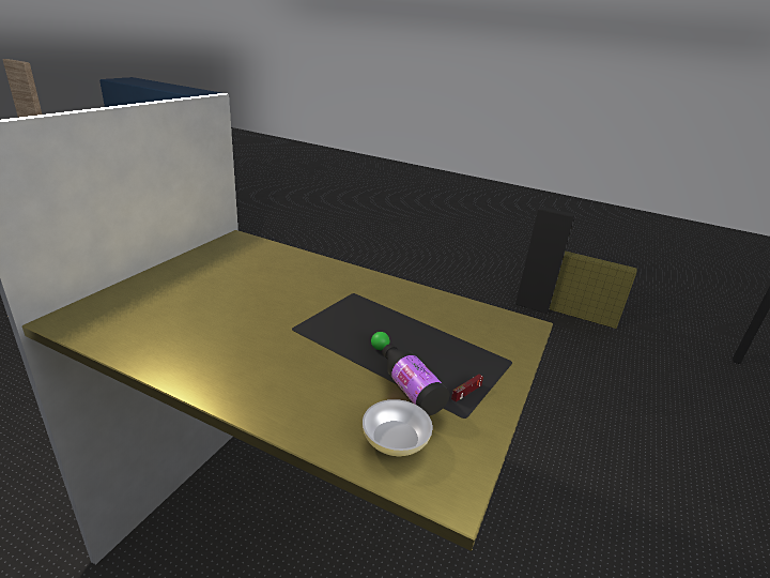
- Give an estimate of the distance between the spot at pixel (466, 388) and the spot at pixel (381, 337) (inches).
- 8 inches
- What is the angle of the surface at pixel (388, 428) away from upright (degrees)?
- 90 degrees
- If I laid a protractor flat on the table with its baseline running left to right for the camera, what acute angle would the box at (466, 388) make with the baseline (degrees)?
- 42 degrees
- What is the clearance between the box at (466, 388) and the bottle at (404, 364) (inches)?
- 1 inch
